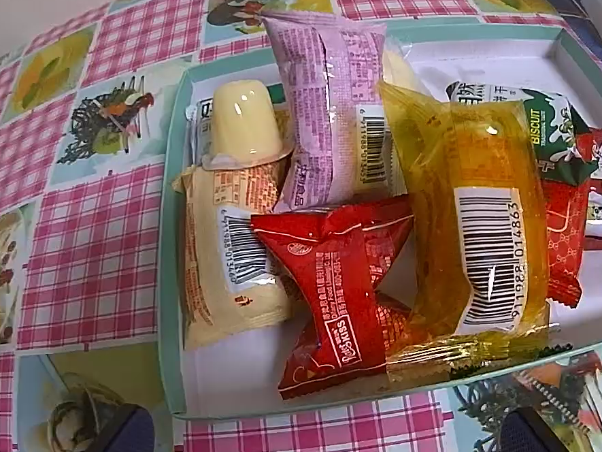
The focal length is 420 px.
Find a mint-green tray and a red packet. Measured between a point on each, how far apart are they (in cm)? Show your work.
Mint-green tray: pixel (171, 282), depth ≈ 19.0 cm
Red packet: pixel (344, 282), depth ≈ 14.8 cm
Offset across the image ≈ 8.0 cm
Depth offset = 19.0 - 14.8 = 4.2 cm
Total distance = √(offset across the image² + depth offset²) = √(8.0² + 4.2²) = 9.0 cm
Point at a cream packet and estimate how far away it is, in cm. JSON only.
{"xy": [222, 255], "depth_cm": 17.3}
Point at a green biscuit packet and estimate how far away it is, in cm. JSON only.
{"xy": [548, 133], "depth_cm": 15.7}
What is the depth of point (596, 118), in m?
0.229
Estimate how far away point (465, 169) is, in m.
0.123
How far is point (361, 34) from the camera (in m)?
0.166
